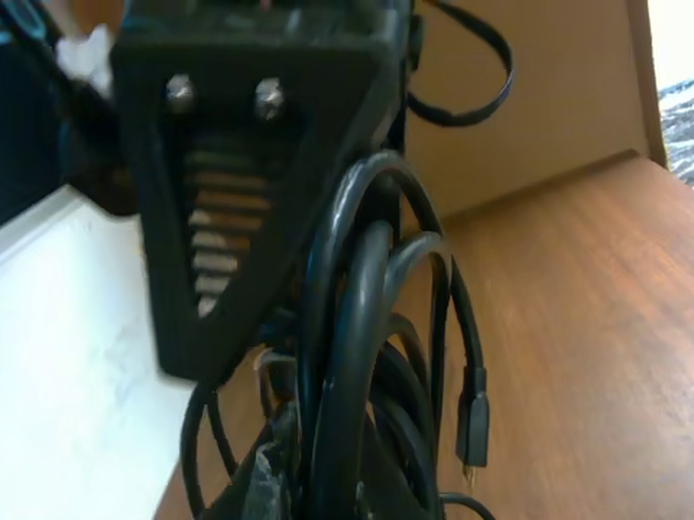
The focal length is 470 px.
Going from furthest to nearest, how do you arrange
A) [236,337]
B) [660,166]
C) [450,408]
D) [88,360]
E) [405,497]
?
[660,166], [88,360], [450,408], [236,337], [405,497]

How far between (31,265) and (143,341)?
0.197 metres

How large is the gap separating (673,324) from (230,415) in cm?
59.5

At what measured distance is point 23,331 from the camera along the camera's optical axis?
53.2cm

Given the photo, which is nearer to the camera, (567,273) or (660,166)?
(567,273)

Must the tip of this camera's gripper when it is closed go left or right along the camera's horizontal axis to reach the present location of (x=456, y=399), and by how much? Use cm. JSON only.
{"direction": "right", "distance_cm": 13.3}

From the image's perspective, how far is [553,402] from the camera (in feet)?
1.636

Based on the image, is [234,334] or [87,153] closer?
[234,334]

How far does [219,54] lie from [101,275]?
0.664m

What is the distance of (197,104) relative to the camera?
10.6 cm

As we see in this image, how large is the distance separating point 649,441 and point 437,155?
0.592 m

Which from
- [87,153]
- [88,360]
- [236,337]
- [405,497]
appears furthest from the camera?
[88,360]

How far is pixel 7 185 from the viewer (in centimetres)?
62.6

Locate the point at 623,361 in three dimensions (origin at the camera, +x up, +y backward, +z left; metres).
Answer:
(-0.108, -0.502, -0.292)

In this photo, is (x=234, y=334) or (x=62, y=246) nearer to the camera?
(x=234, y=334)

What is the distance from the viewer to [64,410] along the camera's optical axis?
543 mm

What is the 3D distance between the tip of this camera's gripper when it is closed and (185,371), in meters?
0.031

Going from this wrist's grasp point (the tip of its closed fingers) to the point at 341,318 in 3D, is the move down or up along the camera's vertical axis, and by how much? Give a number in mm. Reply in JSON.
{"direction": "up", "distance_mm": 24}

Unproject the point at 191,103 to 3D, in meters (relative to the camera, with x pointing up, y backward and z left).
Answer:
(0.036, -0.105, 0.035)

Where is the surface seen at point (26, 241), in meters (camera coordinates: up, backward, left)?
(0.023, -0.585, 0.412)

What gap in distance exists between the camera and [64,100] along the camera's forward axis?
0.533ft

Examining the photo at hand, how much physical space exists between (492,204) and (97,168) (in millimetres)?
829

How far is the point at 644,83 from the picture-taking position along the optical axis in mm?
793

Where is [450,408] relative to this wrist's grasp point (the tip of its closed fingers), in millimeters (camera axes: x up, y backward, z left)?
(-139, -456, -125)

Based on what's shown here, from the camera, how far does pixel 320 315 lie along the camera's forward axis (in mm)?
83

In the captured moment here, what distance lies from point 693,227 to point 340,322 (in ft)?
2.327

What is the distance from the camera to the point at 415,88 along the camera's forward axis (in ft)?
2.700
